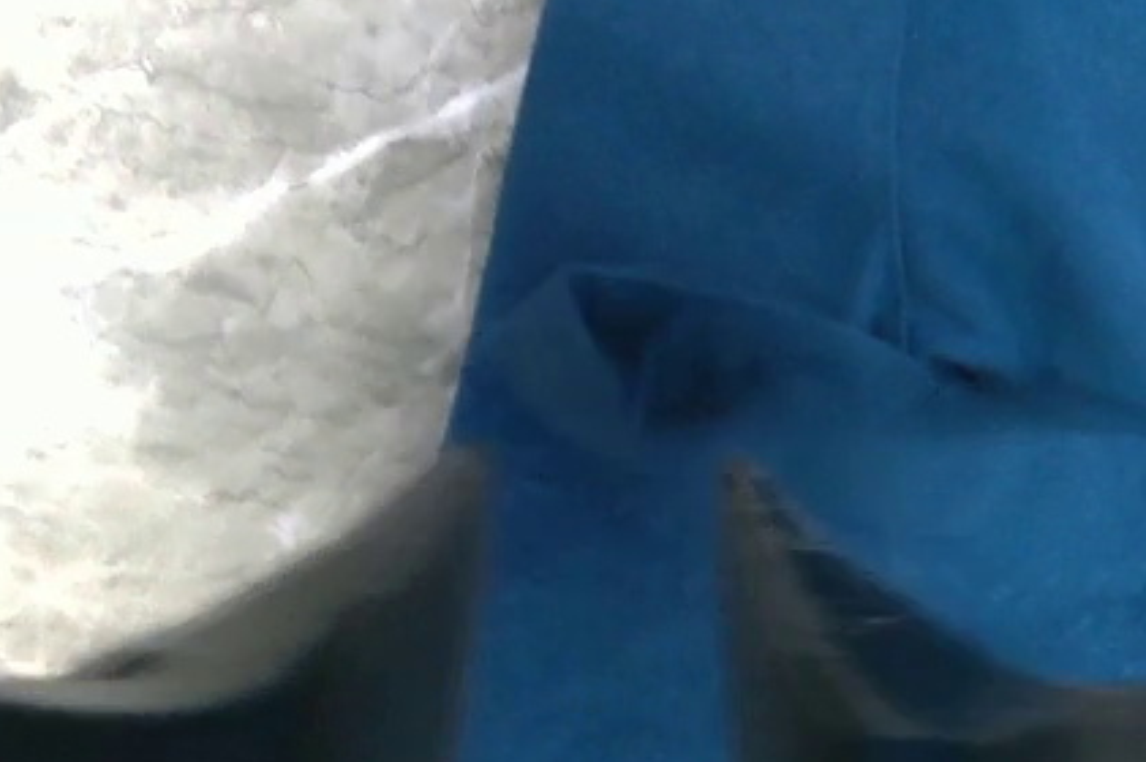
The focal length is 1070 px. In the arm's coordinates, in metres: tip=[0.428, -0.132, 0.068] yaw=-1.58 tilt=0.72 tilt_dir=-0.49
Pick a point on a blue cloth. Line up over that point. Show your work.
Blue cloth: pixel (1022, 77)
Going straight down, the gripper lands at: (518, 390)
Error right in the picture ≈ 0.095 m
Error up in the picture ≈ 0.055 m
Picture right, in the arm's axes = (cos(yaw), sin(yaw)) = (cos(-1.58), sin(-1.58)) = (-0.009, -1.000)
Picture up, in the arm's axes = (-sin(yaw), cos(yaw)) = (1.000, -0.009)
Move = error right × picture right + error up × picture up = 0.095 × (-0.009, -1.000) + 0.055 × (1.000, -0.009) = (0.054, -0.095) m
Target = tip + move = (0.428, -0.132) + (0.054, -0.095) = (0.482, -0.227) m
Distance to move = √(0.054² + (-0.095)²) = 0.109 m
Lined up already (within 0.02 m)? 0.109 ≥ 0.02, so no
